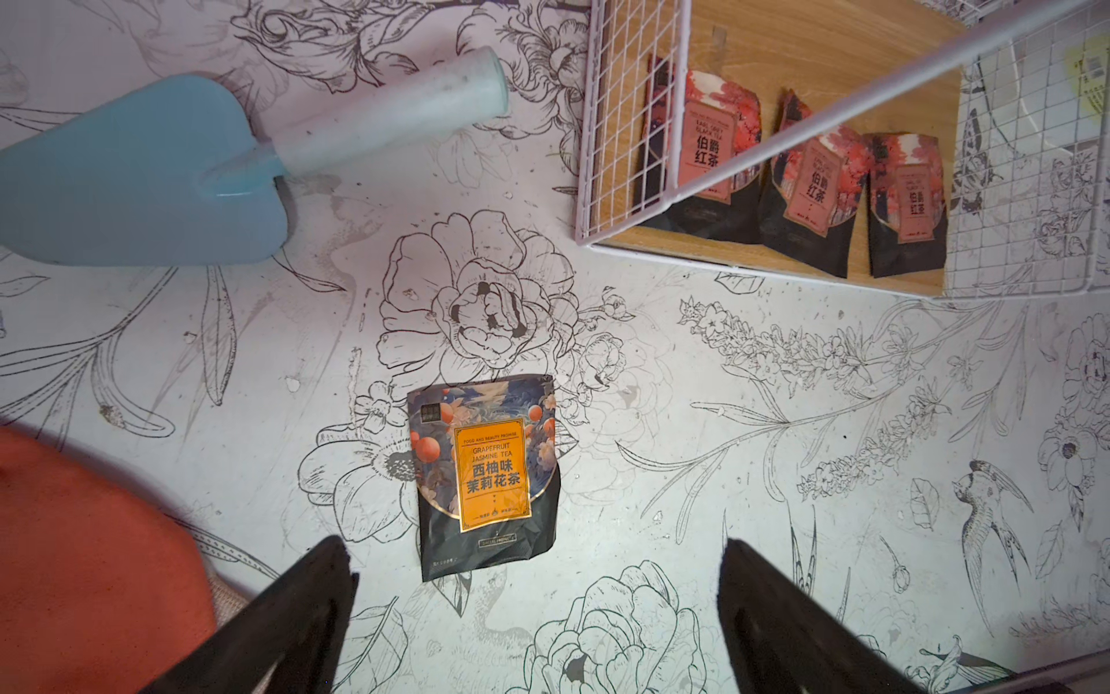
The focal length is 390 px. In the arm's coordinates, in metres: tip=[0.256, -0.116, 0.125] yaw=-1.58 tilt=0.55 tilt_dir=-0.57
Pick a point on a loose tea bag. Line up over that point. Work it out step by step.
Loose tea bag: at (483, 478)
Spot straight below the gripper: (471, 445)
Gap right in the picture: about 0.006 m
Gap up in the picture: about -0.016 m
Picture right, in the arm's axes = (cos(yaw), sin(yaw)) = (cos(-1.58), sin(-1.58)) = (-0.009, -1.000)
Picture up, in the arm's axes = (-sin(yaw), cos(yaw)) = (1.000, -0.009)
Move = gap right * picture right + gap up * picture up = 0.006 * (-0.009, -1.000) + (-0.016) * (1.000, -0.009) = (-0.016, -0.006) m
Goal = tip + move = (0.256, -0.116) + (-0.016, -0.006) = (0.240, -0.122) m
Length of the move = sqrt((-0.016)^2 + (-0.006)^2) = 0.017 m
Lined up before moving (within 0.02 m)? 0.017 < 0.02, so yes
